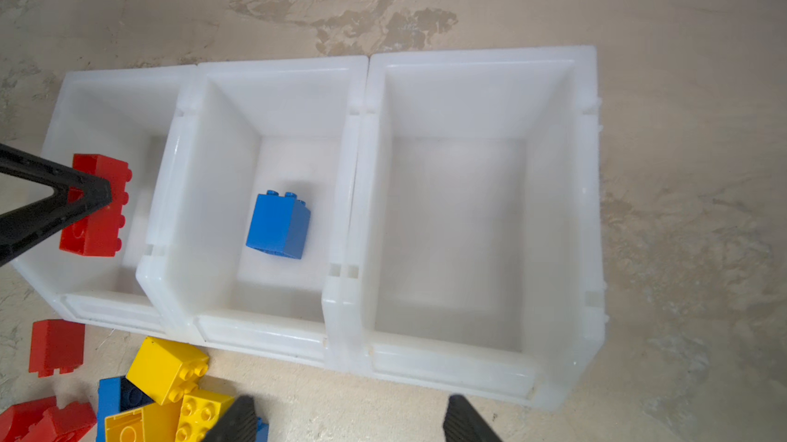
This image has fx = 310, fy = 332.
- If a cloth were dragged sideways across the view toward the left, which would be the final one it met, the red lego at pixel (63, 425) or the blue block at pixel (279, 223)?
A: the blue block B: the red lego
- B: the red lego
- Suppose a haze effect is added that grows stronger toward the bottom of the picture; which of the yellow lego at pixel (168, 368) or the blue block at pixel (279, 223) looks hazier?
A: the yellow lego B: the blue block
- A: the yellow lego
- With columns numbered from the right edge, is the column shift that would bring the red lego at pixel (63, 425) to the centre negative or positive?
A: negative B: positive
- A: negative
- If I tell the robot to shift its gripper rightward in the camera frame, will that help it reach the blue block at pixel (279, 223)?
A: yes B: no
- B: no
